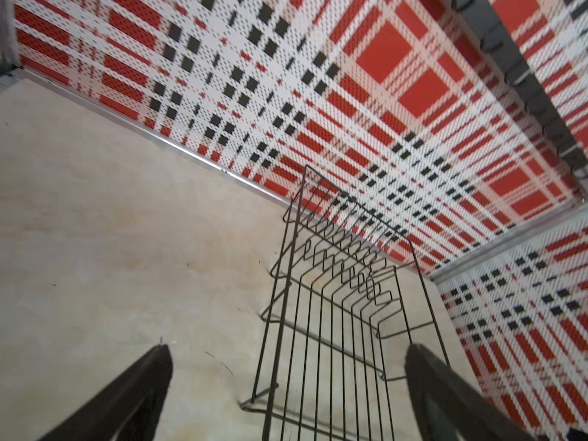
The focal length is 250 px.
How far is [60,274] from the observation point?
0.897 feet

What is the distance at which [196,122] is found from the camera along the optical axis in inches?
20.03

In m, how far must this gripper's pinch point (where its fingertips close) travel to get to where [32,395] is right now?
0.278

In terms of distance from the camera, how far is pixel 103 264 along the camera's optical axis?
0.305m

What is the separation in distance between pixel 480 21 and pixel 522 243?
65.4 centimetres

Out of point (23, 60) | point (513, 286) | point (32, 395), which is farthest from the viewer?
point (513, 286)

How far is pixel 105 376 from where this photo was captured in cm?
25.2

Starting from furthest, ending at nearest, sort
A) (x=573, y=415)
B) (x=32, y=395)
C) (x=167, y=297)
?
(x=573, y=415) → (x=167, y=297) → (x=32, y=395)

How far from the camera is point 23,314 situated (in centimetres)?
24.0

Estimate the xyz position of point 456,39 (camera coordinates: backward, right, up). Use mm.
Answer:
(-415, 268, 281)

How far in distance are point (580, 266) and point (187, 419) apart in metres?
0.921

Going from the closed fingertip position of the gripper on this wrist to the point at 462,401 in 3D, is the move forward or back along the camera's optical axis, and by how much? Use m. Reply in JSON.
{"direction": "back", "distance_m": 0.027}

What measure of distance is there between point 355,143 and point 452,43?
222mm

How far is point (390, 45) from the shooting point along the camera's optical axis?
1.377 feet

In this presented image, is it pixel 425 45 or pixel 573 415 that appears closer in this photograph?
pixel 425 45

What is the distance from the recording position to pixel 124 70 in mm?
428

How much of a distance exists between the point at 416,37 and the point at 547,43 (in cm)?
22.0

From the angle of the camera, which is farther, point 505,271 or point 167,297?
point 505,271

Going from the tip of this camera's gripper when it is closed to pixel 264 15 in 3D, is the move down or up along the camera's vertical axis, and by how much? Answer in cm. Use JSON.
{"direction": "up", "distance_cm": 35.1}

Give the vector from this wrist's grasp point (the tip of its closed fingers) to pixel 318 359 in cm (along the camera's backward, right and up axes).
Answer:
(-31.7, 4.2, -16.4)

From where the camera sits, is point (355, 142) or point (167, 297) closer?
point (167, 297)

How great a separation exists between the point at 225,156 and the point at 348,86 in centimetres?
29.7

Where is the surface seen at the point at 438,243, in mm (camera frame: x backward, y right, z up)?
(-810, 464, -70)

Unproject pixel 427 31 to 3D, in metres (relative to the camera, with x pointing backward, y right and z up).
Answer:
(-0.407, 0.217, 0.288)

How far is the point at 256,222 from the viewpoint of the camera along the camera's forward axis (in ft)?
1.665

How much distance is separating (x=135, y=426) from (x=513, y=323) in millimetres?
936

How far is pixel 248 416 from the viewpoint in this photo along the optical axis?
0.310 meters
